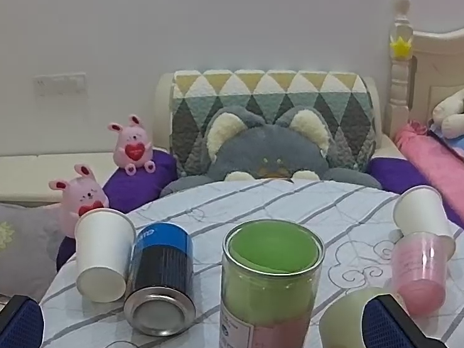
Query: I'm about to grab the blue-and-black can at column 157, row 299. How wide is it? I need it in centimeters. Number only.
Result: 5.9
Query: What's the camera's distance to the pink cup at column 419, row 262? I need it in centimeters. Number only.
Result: 32.9
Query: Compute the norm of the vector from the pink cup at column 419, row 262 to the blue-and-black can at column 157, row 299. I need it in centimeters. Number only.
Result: 25.1
